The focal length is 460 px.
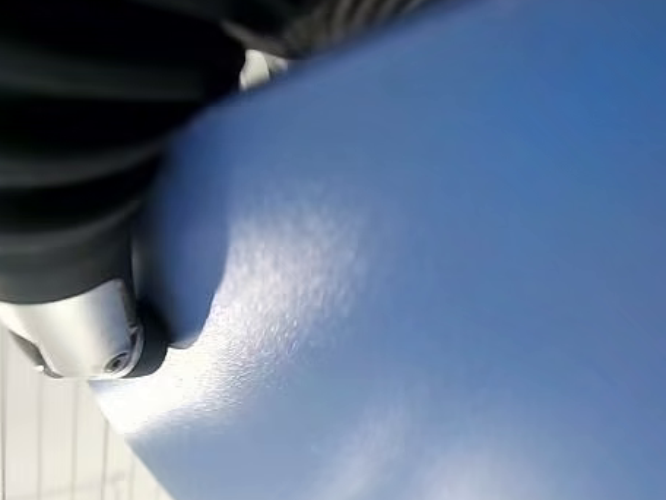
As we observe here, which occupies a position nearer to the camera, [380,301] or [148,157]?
[148,157]

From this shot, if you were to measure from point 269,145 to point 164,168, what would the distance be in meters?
0.022

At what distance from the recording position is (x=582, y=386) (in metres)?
0.082

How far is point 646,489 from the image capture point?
8.3 centimetres

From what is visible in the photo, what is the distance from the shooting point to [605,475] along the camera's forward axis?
3.37 inches

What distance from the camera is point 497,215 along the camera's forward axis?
7.8 cm

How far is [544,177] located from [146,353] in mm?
101

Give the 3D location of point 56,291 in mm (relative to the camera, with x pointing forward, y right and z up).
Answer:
(90, -57, -8)

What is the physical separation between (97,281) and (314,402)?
0.058 m

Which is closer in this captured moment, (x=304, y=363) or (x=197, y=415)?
(x=304, y=363)

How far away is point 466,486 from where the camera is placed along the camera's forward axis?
99mm

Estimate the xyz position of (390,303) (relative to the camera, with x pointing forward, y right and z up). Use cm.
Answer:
(9.3, 1.1, -1.1)

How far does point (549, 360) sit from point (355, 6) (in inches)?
2.56

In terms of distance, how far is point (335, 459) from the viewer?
11.7 cm

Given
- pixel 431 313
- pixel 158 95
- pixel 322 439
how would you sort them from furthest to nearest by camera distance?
pixel 322 439, pixel 431 313, pixel 158 95

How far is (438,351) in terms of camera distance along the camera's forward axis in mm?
93

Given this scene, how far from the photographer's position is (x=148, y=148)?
0.224ft

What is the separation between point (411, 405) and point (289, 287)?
1.47 inches

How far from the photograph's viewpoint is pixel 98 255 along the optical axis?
0.085 m

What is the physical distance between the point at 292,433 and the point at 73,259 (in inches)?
2.80

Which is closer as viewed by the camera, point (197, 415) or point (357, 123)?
point (357, 123)

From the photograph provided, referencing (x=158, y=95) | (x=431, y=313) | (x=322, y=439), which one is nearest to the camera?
(x=158, y=95)

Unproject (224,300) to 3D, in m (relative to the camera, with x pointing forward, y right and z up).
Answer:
(0.107, -0.026, -0.012)
